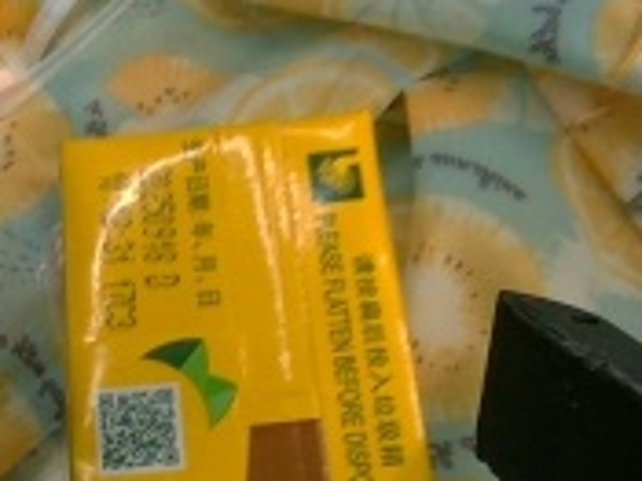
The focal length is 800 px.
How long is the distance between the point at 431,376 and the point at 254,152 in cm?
7.9

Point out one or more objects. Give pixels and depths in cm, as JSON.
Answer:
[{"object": "yellow drink carton", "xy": [240, 405], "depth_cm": 8.9}]

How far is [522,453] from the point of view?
98 mm

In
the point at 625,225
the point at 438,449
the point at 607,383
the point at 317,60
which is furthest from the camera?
the point at 317,60

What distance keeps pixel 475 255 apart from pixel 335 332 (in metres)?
0.08

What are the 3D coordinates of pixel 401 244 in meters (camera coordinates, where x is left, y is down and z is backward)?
(-0.016, 0.001, -0.174)

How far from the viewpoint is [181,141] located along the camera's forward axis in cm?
9.9

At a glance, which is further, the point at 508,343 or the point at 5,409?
the point at 5,409

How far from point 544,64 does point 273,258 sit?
0.10 m

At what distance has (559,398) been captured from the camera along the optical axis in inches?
3.61

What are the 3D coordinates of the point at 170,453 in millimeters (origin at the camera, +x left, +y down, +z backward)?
(17, 24, -86)

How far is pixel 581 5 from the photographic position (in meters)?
0.18

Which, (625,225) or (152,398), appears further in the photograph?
(625,225)

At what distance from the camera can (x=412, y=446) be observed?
0.299 ft

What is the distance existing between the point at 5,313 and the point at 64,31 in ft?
0.24

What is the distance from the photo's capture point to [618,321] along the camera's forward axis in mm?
165

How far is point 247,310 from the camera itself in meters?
0.09

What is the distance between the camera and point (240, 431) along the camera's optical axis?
8.8cm
